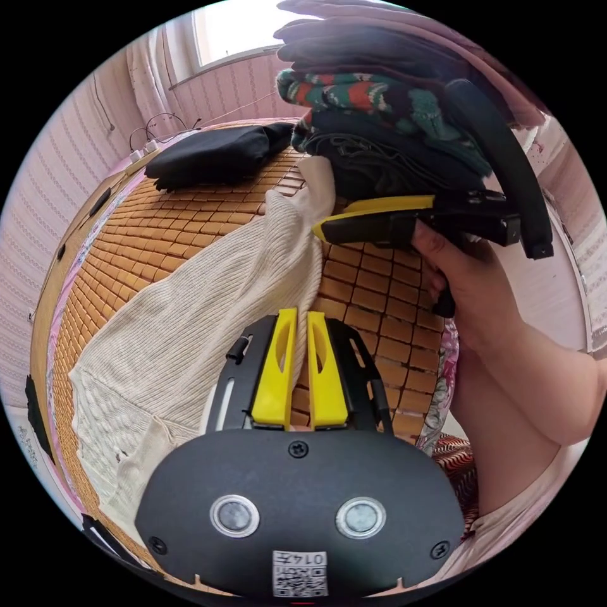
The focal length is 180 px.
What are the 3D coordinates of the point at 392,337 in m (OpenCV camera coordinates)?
(0.087, 0.028, 0.166)

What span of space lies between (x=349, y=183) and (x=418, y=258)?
131mm

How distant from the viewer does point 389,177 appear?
154 mm

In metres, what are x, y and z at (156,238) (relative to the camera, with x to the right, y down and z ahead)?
(-0.249, -0.119, 0.219)

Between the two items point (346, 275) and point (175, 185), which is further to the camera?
point (175, 185)

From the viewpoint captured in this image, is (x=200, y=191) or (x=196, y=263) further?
(x=200, y=191)

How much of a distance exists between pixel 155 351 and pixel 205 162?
28.3cm

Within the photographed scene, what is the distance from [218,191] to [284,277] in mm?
229

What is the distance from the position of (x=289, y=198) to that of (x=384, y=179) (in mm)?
132

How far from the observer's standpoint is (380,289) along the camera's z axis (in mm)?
181

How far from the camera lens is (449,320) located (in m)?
0.172

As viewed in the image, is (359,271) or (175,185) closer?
(359,271)

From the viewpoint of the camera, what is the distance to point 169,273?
19.5 centimetres

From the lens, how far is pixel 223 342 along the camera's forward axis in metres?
0.149

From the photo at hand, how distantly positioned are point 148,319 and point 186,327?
0.223 feet

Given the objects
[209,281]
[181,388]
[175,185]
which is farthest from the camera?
[175,185]

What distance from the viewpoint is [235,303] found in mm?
172

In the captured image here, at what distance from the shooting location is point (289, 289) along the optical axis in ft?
0.554

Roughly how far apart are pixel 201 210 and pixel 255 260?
16.1 centimetres

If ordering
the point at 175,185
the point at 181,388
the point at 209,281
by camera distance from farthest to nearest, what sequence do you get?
the point at 175,185, the point at 209,281, the point at 181,388

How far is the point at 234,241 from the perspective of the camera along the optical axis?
0.650 feet

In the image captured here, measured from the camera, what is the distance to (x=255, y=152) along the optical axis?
0.640 ft

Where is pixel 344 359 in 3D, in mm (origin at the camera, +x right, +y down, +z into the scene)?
(19, 24, 84)
